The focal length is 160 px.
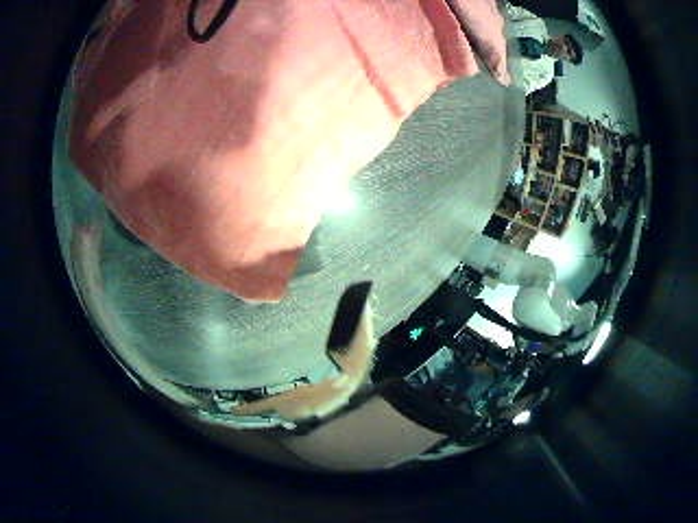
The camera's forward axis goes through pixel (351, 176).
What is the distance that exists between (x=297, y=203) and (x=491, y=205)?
1.131ft

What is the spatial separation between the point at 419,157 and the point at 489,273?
43.5 cm

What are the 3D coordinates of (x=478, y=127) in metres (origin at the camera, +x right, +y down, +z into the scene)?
(0.126, -0.049, 0.134)

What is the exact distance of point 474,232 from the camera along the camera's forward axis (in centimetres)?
21.5

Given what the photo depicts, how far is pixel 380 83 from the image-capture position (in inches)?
2.48

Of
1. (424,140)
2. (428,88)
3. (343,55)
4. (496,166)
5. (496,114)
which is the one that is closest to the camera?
(343,55)

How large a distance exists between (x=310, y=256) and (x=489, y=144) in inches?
8.89

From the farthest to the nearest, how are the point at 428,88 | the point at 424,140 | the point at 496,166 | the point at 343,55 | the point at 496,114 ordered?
the point at 496,166, the point at 496,114, the point at 424,140, the point at 428,88, the point at 343,55

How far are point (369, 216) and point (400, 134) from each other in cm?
4.5

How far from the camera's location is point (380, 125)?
2.85 inches

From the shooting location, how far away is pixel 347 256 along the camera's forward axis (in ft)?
0.271

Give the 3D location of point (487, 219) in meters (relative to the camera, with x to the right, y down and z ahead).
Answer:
(0.261, 0.082, 0.254)

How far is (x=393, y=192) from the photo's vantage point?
0.290 ft

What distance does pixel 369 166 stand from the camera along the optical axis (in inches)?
3.02

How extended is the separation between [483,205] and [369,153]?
23.8 cm

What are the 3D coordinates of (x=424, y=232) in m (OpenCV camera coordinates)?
(0.056, 0.043, 0.118)

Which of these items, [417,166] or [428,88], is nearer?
[428,88]

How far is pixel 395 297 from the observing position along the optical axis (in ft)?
0.424

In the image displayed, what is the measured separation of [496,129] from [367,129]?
22.0 centimetres

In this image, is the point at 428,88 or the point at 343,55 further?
the point at 428,88

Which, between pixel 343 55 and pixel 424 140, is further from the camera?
pixel 424 140

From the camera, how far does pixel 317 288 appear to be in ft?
0.254

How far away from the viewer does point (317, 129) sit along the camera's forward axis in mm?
58
